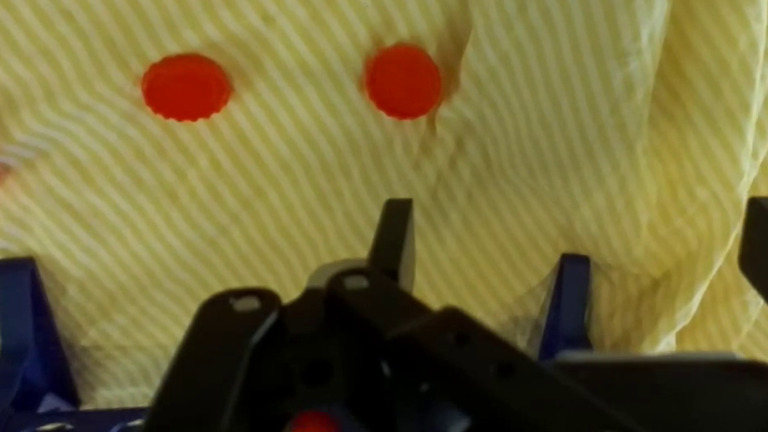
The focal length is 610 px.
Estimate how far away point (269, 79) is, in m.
0.246
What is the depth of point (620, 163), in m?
0.249
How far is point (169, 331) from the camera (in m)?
0.301
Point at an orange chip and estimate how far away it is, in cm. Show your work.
Location: (402, 80)
Edges: (365, 81), (441, 81)
Size in pixels = 441 - 365 = 76 px
True size ~ 3.1 cm
Depth = focal length * true size / size in pixels = 610 * 3.1 / 76 = 24.9 cm
